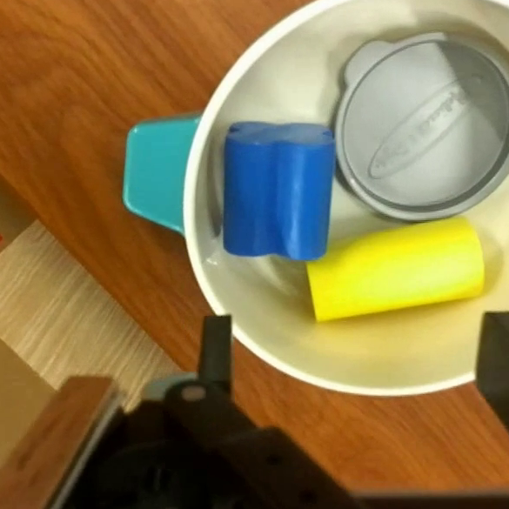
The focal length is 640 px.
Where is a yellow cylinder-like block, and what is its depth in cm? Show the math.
Position in the image: (412, 264)
Opposite edges: (310, 282), (482, 254)
Apparent size = √((482 − 310)² + (282 − 254)²) = 174 px
Physical size ≈ 6.0 cm
Depth = focal length × physical size / apparent size = 640 × 6.0 / 174 = 22.1 cm
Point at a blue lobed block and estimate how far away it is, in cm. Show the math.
Position in the image: (277, 153)
Opposite edges: (276, 254), (280, 125)
Apparent size = √((280 − 276)² + (254 − 125)²) = 129 px
Physical size ≈ 4.3 cm
Depth = focal length × physical size / apparent size = 640 × 4.3 / 129 = 21.3 cm
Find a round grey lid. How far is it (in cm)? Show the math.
Position in the image: (432, 110)
Opposite edges: (431, 34), (431, 218)
Apparent size = 218 − 34 = 184 px
Physical size ≈ 6.5 cm
Depth = focal length × physical size / apparent size = 640 × 6.5 / 184 = 22.6 cm
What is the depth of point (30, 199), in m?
0.255
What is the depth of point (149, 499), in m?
0.117
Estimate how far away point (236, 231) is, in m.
0.214
